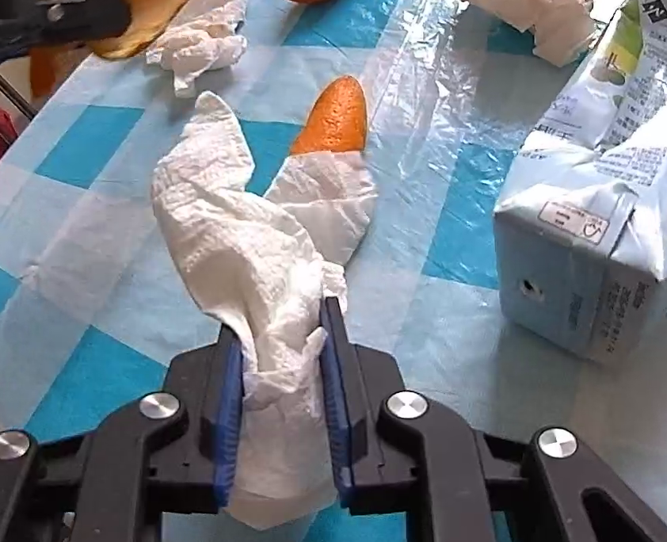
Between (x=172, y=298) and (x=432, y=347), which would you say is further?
(x=172, y=298)

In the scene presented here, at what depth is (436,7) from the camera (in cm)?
22.0

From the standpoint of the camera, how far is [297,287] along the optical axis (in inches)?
4.55

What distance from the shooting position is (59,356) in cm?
16.8

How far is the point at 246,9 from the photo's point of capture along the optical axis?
0.884 ft

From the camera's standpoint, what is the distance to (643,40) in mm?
128

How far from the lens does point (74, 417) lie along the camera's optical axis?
0.152 m

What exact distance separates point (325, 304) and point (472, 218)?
0.225 feet

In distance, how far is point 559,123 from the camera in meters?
0.124

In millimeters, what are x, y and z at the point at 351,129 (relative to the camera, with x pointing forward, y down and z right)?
(170, -50, 7)

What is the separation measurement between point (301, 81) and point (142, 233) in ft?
0.335

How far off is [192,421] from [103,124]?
0.223 metres

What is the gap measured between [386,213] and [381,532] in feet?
0.338

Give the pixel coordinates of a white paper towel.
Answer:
(264, 266)

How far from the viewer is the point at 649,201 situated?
91 millimetres

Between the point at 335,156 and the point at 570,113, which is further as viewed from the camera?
the point at 335,156

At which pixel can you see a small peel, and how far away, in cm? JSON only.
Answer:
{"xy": [336, 128], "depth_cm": 16.7}

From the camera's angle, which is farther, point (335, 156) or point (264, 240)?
point (335, 156)

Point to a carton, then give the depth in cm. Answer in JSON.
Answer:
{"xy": [632, 179], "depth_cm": 9.6}

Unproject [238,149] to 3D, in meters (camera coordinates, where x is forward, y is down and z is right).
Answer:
(0.134, -0.034, -0.027)
